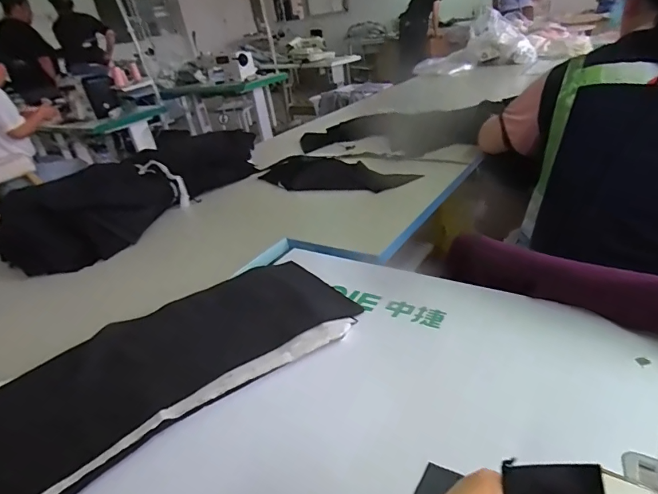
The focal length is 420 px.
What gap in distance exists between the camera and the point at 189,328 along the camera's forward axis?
1.905ft

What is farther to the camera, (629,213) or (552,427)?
(629,213)

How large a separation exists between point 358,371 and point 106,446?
0.906 ft

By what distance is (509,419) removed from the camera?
416 mm

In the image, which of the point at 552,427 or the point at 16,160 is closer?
the point at 552,427

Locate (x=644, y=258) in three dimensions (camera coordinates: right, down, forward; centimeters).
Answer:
(56.6, 2.0, 71.0)

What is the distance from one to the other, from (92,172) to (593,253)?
1.06 meters

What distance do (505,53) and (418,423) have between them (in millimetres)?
2551

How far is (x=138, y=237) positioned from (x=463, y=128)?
1.11m

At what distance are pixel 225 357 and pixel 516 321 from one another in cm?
38.1

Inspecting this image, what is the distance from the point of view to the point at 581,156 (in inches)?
28.87

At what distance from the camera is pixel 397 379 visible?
1.555 ft

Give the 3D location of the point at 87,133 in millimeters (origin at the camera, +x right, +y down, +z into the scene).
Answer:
(-1328, -629, 2449)

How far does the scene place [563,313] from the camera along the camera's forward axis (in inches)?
20.90

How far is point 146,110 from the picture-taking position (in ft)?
8.57

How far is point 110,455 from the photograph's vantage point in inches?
17.89

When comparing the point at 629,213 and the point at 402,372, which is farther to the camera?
the point at 629,213

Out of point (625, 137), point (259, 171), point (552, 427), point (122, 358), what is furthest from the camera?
point (259, 171)

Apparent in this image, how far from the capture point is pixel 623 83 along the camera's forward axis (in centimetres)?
67.1

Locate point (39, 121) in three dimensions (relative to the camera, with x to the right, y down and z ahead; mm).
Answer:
(-1575, -689, 2447)

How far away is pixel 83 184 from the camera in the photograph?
95.8 centimetres

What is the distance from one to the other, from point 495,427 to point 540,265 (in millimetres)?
240

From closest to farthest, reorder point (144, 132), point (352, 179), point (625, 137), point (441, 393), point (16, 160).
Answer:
point (441, 393) < point (625, 137) < point (352, 179) < point (16, 160) < point (144, 132)
